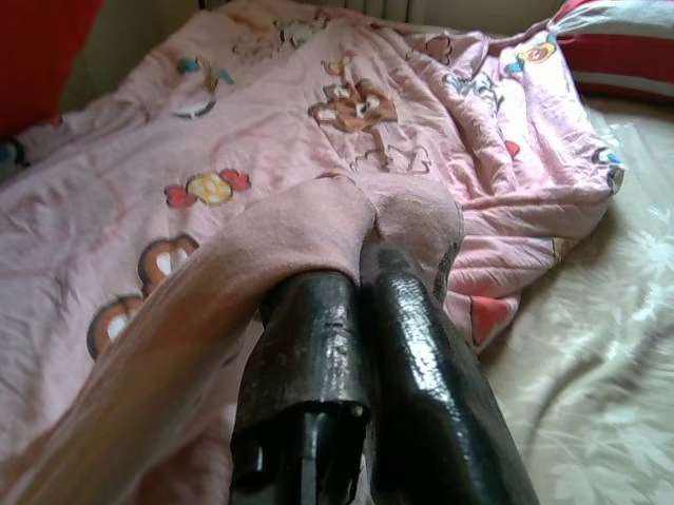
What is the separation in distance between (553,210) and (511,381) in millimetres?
225

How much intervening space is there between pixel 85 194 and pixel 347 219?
507mm

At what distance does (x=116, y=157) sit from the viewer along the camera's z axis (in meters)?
0.539

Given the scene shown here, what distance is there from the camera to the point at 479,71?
908mm

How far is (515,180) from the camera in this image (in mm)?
561

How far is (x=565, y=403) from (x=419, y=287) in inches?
15.33

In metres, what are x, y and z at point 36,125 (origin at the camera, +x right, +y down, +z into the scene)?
(-0.437, -0.184, 0.604)

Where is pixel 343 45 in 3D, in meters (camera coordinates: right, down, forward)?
(0.013, -0.487, 0.982)

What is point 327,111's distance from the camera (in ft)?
2.517

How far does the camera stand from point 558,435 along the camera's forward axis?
0.361 metres

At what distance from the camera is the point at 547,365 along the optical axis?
1.341ft

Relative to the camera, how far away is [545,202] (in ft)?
1.661

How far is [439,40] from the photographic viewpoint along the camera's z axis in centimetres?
97.7

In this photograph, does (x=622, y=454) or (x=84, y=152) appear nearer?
(x=622, y=454)

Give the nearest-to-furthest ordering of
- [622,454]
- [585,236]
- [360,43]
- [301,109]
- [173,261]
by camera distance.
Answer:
[622,454] < [173,261] < [585,236] < [301,109] < [360,43]

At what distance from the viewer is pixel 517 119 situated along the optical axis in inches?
29.37

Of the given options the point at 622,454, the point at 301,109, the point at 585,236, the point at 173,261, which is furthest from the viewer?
the point at 301,109

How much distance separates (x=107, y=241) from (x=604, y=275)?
0.584 metres

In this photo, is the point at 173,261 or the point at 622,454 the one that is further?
the point at 173,261

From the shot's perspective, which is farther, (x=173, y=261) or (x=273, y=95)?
(x=273, y=95)

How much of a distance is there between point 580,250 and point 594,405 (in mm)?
227

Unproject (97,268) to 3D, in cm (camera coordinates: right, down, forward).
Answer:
(-25.2, 1.6, 43.9)

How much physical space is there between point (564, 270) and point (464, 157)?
23.6 centimetres
